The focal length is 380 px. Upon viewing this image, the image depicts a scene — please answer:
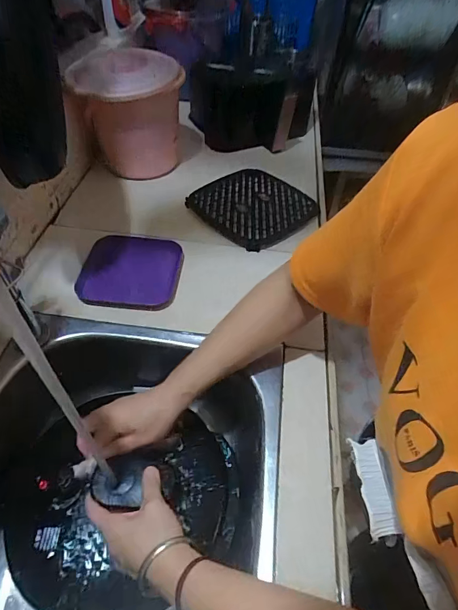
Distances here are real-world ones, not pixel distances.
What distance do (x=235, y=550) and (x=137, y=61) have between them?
2.677ft

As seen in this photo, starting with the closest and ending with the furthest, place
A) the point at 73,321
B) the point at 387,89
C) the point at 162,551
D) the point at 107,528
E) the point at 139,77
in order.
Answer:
the point at 162,551 < the point at 107,528 < the point at 73,321 < the point at 139,77 < the point at 387,89

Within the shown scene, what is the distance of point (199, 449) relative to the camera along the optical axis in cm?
50.2

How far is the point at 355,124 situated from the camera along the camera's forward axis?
1250 millimetres

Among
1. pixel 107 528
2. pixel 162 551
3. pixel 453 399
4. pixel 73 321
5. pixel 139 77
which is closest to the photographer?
pixel 453 399

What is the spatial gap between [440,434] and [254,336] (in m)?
0.234

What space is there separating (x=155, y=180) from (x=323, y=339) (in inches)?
19.80

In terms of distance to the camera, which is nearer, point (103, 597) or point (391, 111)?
point (103, 597)

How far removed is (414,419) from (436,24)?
1.269 m

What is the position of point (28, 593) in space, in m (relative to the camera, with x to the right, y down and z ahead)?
(-0.208, 0.298, 0.393)

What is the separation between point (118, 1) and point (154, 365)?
861 mm

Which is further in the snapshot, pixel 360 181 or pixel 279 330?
pixel 360 181

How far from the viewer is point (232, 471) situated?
49.9cm

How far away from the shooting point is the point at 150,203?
2.791 ft

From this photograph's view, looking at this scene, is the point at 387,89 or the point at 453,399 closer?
the point at 453,399

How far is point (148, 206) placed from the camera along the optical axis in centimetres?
85.6

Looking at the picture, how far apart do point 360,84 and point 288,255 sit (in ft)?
2.599

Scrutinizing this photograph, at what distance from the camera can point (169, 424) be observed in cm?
44.5

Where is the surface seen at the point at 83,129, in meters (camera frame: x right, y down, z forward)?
(-0.261, -0.314, 0.680)

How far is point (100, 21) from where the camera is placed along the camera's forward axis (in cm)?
101.2

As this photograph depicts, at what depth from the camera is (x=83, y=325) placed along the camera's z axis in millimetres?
535

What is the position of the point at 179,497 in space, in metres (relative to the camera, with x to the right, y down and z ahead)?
(-0.059, 0.232, 0.457)

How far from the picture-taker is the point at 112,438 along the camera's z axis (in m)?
0.449
